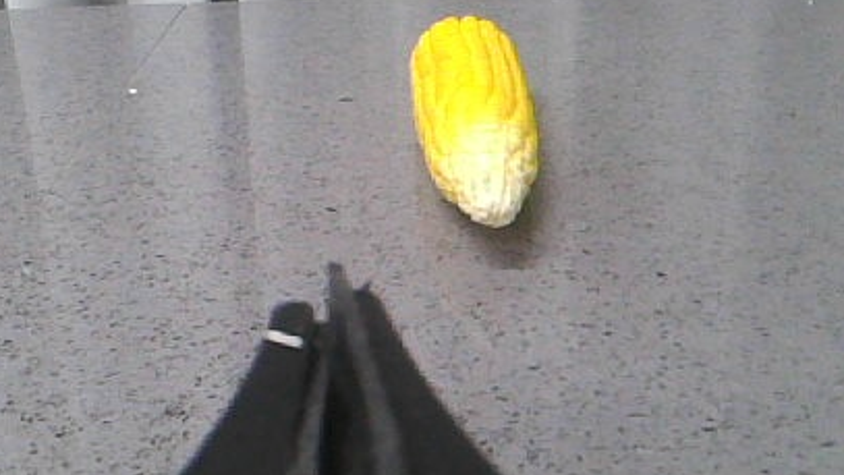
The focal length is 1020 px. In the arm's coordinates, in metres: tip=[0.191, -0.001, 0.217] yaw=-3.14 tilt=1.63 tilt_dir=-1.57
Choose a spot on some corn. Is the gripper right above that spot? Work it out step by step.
Corn: at (475, 119)
Going straight down, the gripper lands: below the image
Offset right in the image ≈ 0.049 m
Offset up in the image ≈ 0.256 m
Image right, in the arm's axes = (cos(yaw), sin(yaw)) = (cos(-3.14), sin(-3.14)) = (-1.000, -0.002)
Image up, in the arm's axes = (-sin(yaw), cos(yaw)) = (0.002, -1.000)
Move = offset right × image right + offset up × image up = 0.049 × (-1.000, -0.002) + 0.256 × (0.002, -1.000) = (-0.048, -0.256) m
Goal = tip + move = (0.191, -0.001) + (-0.048, -0.256) = (0.143, -0.257) m
Distance to move = √((-0.048)² + (-0.256)²) = 0.260 m
Lined up (within 0.02 m)? 0.260 ≥ 0.02, so no
